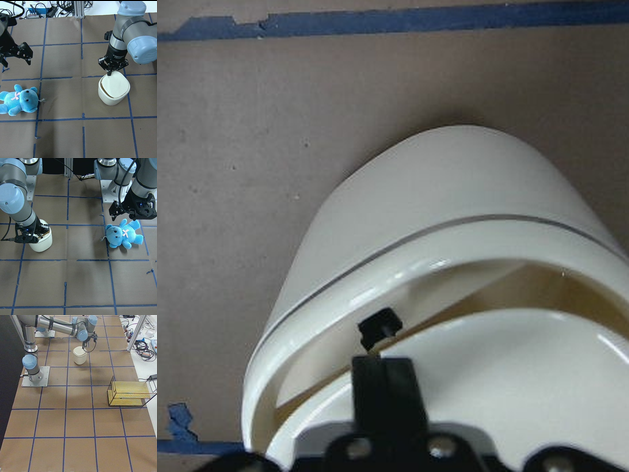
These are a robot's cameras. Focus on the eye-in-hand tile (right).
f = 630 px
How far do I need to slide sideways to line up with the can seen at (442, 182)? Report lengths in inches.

Right by 0.9 inches.

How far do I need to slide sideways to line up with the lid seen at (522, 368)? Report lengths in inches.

Right by 1.5 inches.

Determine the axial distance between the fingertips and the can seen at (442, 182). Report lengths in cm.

5.5 centimetres.

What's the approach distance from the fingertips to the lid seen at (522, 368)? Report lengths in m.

0.009 metres.

